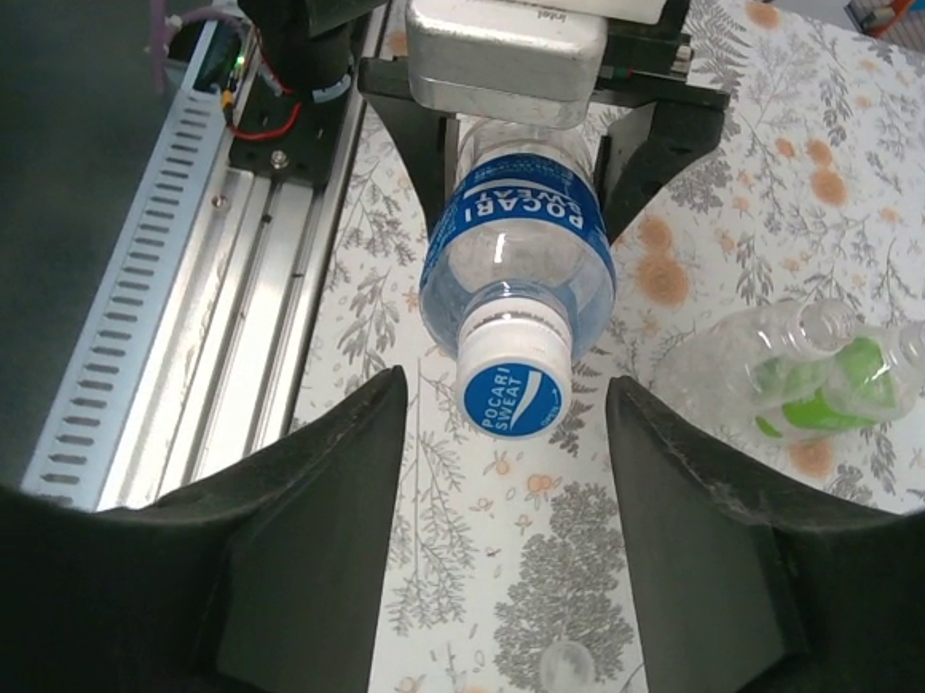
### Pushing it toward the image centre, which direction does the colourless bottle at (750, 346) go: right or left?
left

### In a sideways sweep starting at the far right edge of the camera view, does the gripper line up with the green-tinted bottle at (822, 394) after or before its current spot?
before

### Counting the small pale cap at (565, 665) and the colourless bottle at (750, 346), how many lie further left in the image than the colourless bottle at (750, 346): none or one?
one

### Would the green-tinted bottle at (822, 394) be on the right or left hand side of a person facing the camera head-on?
left

